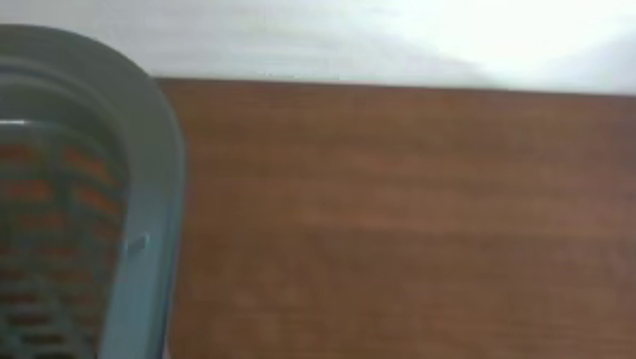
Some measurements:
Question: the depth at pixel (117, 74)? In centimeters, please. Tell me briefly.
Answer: The camera sees pixel (117, 74) at a depth of 24.8 cm.

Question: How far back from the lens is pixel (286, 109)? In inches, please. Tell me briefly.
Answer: Pixel (286, 109) lies at roughly 24.3 in from the camera.

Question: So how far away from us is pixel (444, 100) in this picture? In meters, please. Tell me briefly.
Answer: From where the picture was taken, pixel (444, 100) is about 0.617 m away.

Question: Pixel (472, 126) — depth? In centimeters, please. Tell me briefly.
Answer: From the viewpoint of this photo, pixel (472, 126) is 60.0 cm away.

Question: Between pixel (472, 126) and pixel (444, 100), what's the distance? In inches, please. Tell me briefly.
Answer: The distance of pixel (472, 126) from pixel (444, 100) is about 1.4 in.

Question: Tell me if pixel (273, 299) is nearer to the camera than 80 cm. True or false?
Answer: true

